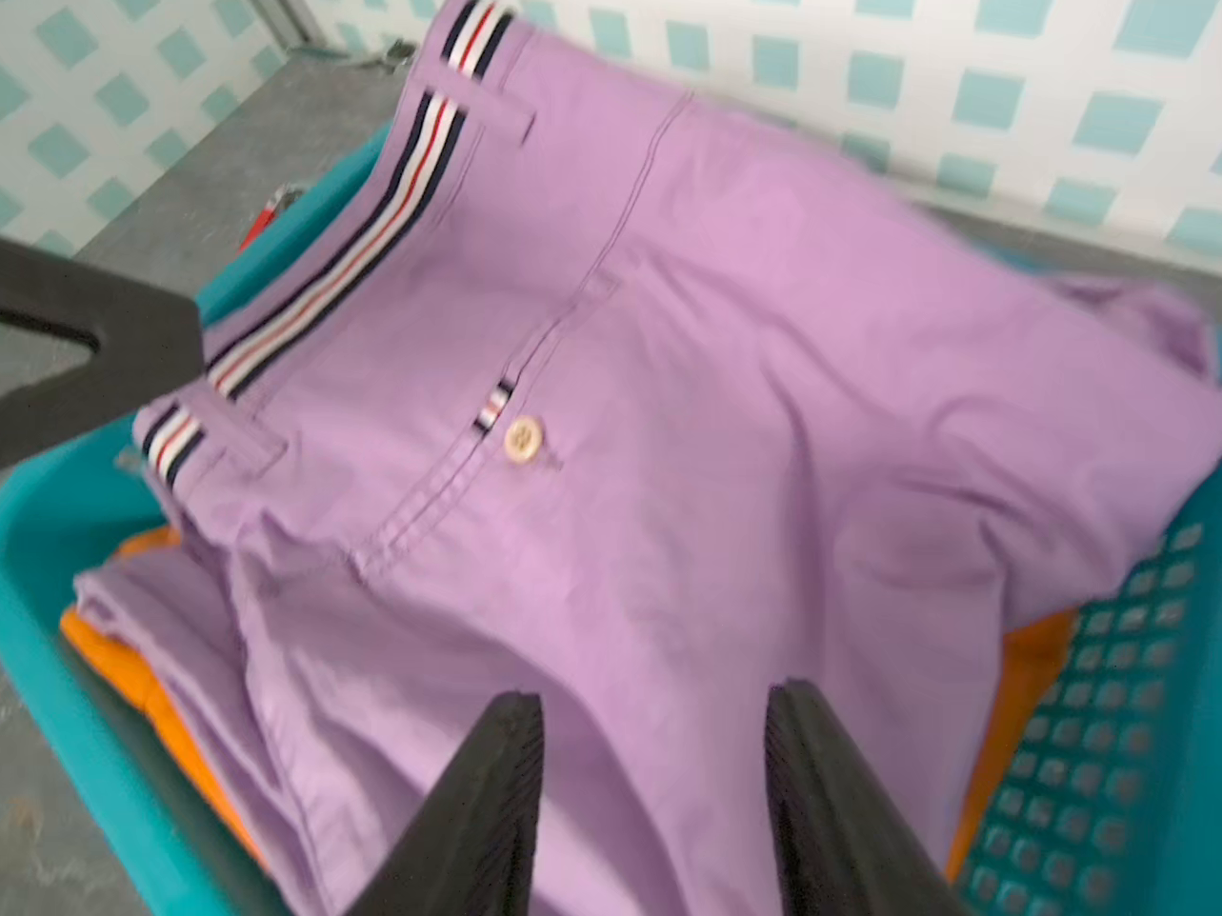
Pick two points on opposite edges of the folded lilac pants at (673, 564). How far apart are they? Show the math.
True size ≈ 28.9 cm
Edge pixels: (275, 281), (968, 773)
Size in pixels = sqrt((968 - 275)^2 + (773 - 281)^2) = 850 px
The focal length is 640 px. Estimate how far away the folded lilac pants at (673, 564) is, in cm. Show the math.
Distance = focal length * true size / size in pixels = 640 * 28.9 / 850 = 21.8 cm
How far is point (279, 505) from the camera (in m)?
0.23
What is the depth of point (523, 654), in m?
0.19
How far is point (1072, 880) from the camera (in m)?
0.15
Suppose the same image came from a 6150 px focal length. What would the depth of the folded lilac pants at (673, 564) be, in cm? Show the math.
Distance = focal length * true size / size in pixels = 6150 * 28.9 / 850 = 209.1 cm
